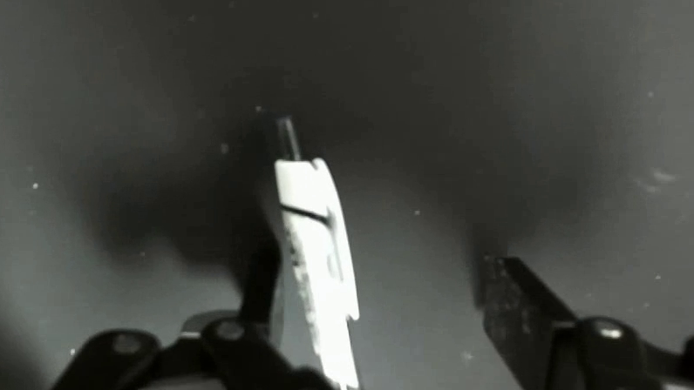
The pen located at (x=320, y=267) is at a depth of 0.164 meters.
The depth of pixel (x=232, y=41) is 0.145 meters.
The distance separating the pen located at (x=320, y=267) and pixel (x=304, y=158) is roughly 0.029 meters.
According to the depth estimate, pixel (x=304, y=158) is 0.157 meters from the camera.
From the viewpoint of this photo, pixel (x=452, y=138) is 0.164 meters away.
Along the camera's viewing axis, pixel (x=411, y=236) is 0.170 meters out.
